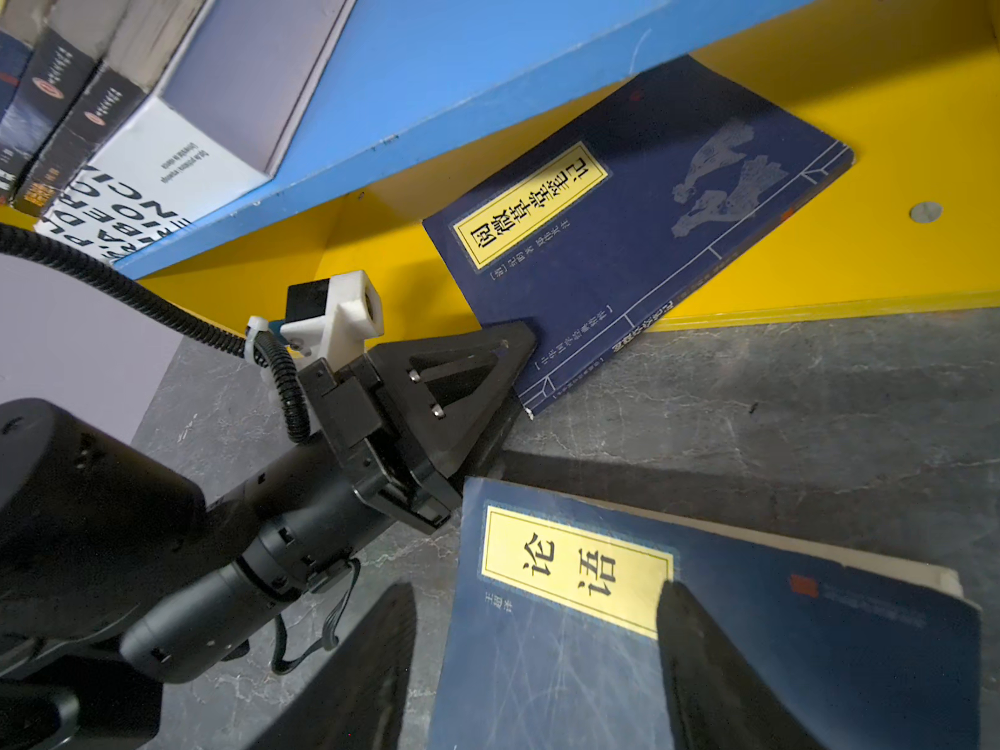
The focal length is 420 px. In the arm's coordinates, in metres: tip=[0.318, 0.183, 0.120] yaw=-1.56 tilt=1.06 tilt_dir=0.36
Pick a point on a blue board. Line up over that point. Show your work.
Blue board: pixel (441, 72)
Going straight down, the gripper lands at: (647, 606)
Error right in the image ~ -0.010 m
Error up in the image ~ 0.145 m
Image right, in the arm's axes = (cos(yaw), sin(yaw)) = (cos(-1.56), sin(-1.56)) = (0.011, -1.000)
Image up, in the arm's axes = (-sin(yaw), cos(yaw)) = (1.000, 0.011)
Move = error right * image right + error up * image up = -0.010 * (0.011, -1.000) + 0.145 * (1.000, 0.011) = (0.145, 0.012) m
Goal = tip + move = (0.318, 0.183) + (0.145, 0.012) = (0.463, 0.195) m
Distance to move = sqrt(0.145**2 + 0.012**2) = 0.145 m
Lined up before the move (within 0.02 m)? 0.145 >= 0.02, so no
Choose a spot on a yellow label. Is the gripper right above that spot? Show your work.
Yellow label: pixel (597, 574)
Going straight down, the gripper lands at: (647, 606)
Error right in the image ~ -0.019 m
Error up in the image ~ 0.011 m
Image right, in the arm's axes = (cos(yaw), sin(yaw)) = (cos(-1.56), sin(-1.56)) = (0.011, -1.000)
Image up, in the arm's axes = (-sin(yaw), cos(yaw)) = (1.000, 0.011)
Move = error right * image right + error up * image up = -0.019 * (0.011, -1.000) + 0.011 * (1.000, 0.011) = (0.011, 0.019) m
Goal = tip + move = (0.318, 0.183) + (0.011, 0.019) = (0.329, 0.202) m
Distance to move = sqrt(0.011**2 + 0.019**2) = 0.022 m
Lined up (within 0.02 m)? 0.022 >= 0.02, so no
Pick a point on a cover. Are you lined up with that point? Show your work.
Cover: pixel (580, 243)
Going straight down, the gripper lands at: (647, 606)
Error right in the image ~ -0.012 m
Error up in the image ~ 0.168 m
Image right, in the arm's axes = (cos(yaw), sin(yaw)) = (cos(-1.56), sin(-1.56)) = (0.011, -1.000)
Image up, in the arm's axes = (-sin(yaw), cos(yaw)) = (1.000, 0.011)
Move = error right * image right + error up * image up = -0.012 * (0.011, -1.000) + 0.168 * (1.000, 0.011) = (0.168, 0.014) m
Goal = tip + move = (0.318, 0.183) + (0.168, 0.014) = (0.486, 0.197) m
Distance to move = sqrt(0.168**2 + 0.014**2) = 0.169 m
Lined up (within 0.02 m)? 0.169 >= 0.02, so no
